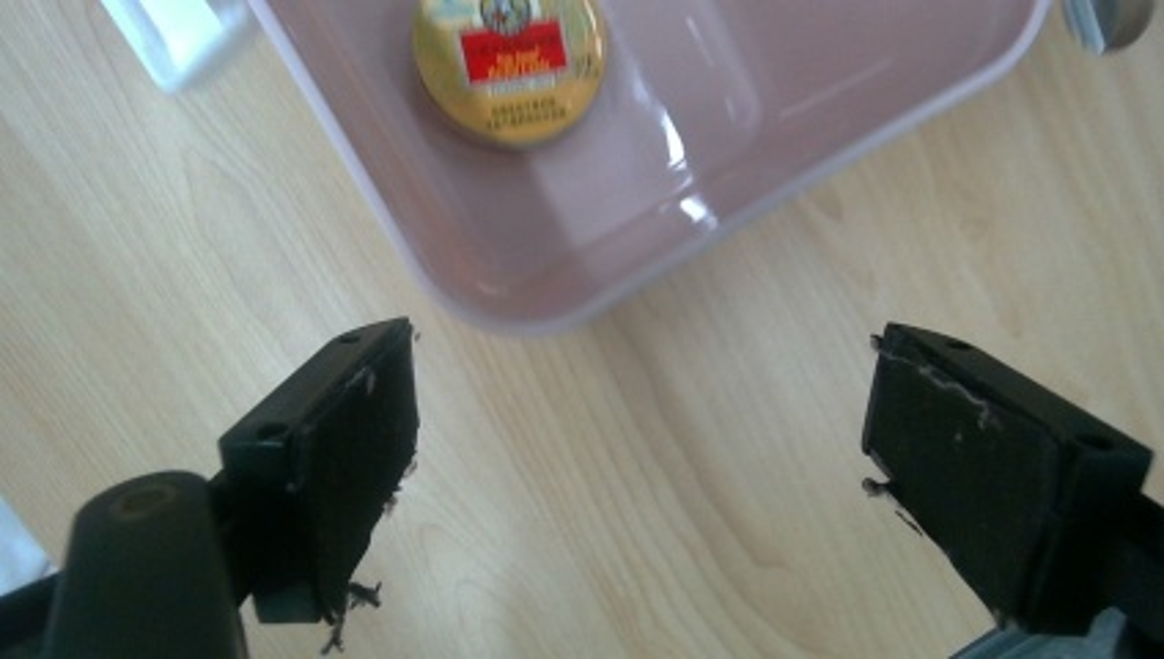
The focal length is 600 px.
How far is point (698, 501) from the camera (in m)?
0.270
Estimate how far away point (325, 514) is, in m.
0.070
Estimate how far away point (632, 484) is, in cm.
26.4
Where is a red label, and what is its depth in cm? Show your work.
Location: (522, 56)
Opposite edges: (466, 59), (564, 44)
Apparent size = √((564 - 466)² + (59 - 44)²) = 99 px
Real size ≈ 3.7 cm
Depth = focal length × real size / apparent size = 600 × 3.7 / 99 = 22.4 cm
